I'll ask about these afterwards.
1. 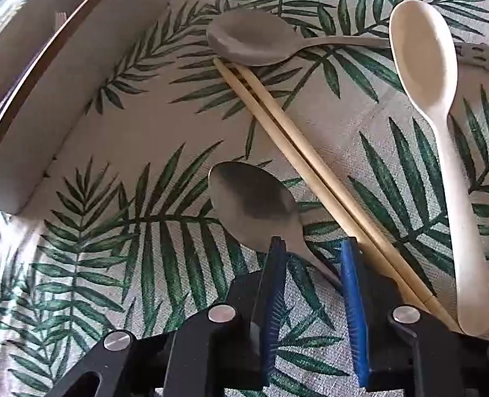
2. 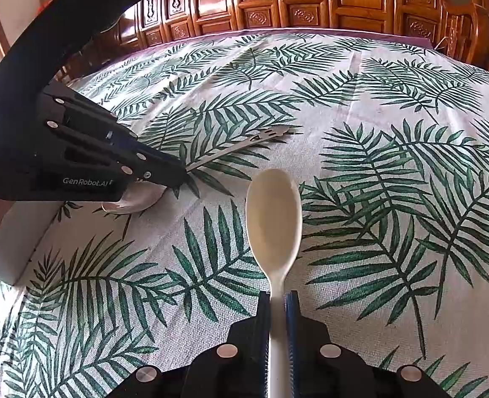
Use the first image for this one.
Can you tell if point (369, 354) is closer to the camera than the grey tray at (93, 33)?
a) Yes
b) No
a

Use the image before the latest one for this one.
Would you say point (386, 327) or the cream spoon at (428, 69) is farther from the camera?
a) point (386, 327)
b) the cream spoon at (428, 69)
b

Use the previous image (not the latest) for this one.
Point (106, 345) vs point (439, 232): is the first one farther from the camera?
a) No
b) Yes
a

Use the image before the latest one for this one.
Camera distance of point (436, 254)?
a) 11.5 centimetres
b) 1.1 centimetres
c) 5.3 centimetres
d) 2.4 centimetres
a

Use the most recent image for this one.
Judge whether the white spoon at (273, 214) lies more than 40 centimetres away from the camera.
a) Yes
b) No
b

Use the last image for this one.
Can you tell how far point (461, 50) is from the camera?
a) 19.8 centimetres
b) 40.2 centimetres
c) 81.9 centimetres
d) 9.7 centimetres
b

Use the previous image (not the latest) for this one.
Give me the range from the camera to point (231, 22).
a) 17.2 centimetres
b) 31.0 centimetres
a

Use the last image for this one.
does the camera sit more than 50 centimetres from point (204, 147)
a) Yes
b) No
b

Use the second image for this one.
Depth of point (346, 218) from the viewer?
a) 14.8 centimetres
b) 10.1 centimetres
a

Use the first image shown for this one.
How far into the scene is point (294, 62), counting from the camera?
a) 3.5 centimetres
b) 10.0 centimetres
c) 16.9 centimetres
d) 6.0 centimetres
c

